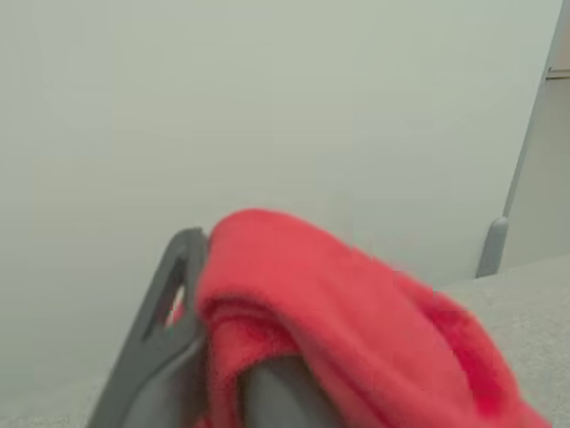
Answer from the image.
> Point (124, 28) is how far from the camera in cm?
62.0
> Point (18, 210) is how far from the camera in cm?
63.1
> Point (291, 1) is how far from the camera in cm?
72.4
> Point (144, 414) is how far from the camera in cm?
6.9
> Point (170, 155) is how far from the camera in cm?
71.1
